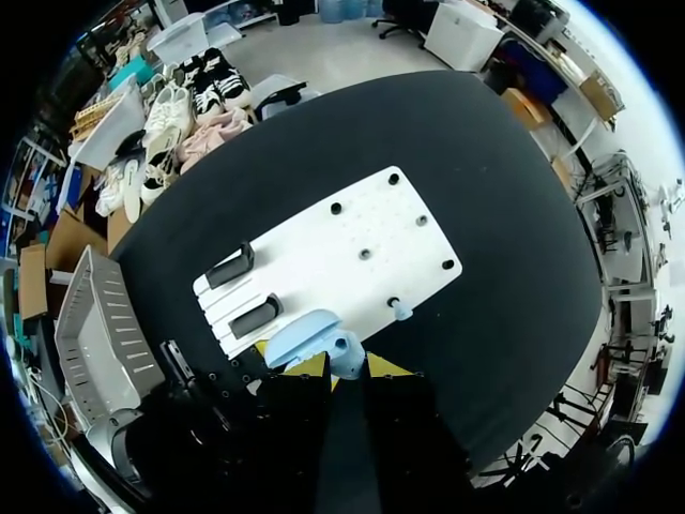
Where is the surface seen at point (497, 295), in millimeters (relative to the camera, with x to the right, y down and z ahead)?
(207, 36, 262)

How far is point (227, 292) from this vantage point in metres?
0.236

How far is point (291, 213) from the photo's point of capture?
0.258 metres

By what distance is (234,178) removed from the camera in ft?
0.855

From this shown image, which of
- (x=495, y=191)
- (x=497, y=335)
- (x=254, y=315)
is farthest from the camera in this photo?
(x=495, y=191)

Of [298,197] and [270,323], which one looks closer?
[270,323]

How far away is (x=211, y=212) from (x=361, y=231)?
0.198 meters

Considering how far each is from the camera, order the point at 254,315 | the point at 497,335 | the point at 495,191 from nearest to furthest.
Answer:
the point at 254,315, the point at 497,335, the point at 495,191

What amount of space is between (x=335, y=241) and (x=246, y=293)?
117 millimetres

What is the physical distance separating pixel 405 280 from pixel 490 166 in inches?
9.68

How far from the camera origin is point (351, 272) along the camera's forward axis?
245mm

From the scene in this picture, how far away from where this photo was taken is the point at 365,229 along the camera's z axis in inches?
9.87

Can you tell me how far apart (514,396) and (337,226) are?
38.1 centimetres

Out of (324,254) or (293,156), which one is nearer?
(324,254)

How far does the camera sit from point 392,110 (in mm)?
285

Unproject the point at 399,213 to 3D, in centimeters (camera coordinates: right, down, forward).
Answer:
(6.2, -6.5, 25.5)

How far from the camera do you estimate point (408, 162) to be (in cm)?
27.4

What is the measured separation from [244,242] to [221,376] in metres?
0.138

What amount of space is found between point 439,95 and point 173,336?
22.84 inches

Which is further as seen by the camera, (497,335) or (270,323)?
(497,335)

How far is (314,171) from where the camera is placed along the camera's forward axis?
0.870ft

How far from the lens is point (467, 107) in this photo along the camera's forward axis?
29.8 centimetres

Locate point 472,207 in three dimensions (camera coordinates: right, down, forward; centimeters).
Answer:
(17.4, -8.6, 27.2)
